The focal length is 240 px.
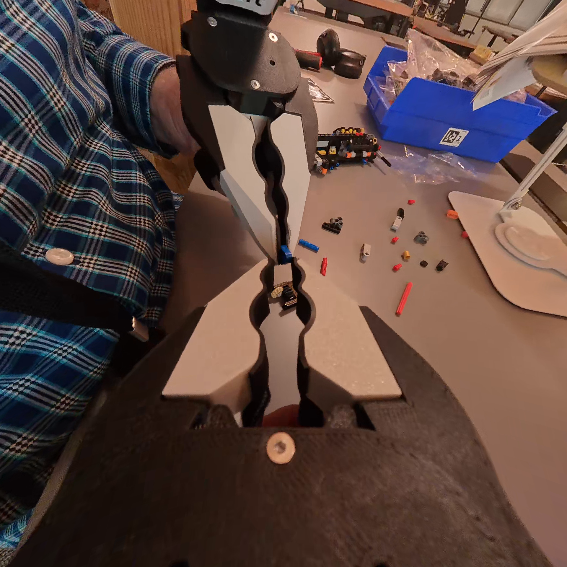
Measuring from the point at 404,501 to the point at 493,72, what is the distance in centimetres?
51.1

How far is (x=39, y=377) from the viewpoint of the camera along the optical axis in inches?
4.52

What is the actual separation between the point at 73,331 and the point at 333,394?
0.447 feet

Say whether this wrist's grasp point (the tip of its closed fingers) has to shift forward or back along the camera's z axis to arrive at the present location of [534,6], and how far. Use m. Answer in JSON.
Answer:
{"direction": "forward", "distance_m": 4.569}

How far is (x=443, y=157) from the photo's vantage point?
1.469 ft

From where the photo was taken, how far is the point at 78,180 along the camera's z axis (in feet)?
0.453

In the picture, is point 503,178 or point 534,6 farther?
point 534,6

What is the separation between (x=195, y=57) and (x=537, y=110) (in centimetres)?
59.6

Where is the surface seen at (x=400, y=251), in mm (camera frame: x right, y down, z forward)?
(143, -40, 292)

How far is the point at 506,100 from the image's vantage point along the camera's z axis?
1.336ft

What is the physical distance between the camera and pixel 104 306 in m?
0.108

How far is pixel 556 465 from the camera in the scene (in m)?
0.180

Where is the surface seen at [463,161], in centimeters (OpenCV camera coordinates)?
(35.0, -23.7, 46.2)

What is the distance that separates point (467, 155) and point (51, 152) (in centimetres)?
66.1

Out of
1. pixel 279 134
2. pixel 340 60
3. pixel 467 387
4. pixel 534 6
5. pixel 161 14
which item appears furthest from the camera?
pixel 534 6

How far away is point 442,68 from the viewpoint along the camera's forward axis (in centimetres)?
42.1

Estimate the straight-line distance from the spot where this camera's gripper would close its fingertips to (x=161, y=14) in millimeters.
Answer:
751

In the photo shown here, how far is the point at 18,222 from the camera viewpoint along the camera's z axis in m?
0.096

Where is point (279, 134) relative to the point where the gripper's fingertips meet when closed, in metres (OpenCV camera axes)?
(-0.003, -0.085, 0.007)

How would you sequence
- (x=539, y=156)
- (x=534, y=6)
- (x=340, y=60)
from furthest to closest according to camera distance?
(x=534, y=6) > (x=340, y=60) > (x=539, y=156)

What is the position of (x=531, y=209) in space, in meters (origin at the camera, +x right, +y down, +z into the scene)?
(0.434, -0.129, 0.416)

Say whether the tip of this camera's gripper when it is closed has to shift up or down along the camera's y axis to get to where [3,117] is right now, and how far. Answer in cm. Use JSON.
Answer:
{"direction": "up", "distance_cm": 5.3}

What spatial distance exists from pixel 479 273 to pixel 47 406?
407 mm

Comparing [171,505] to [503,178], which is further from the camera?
[503,178]

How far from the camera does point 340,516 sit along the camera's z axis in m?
0.041

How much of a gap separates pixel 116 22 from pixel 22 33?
708 millimetres

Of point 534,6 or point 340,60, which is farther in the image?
point 534,6
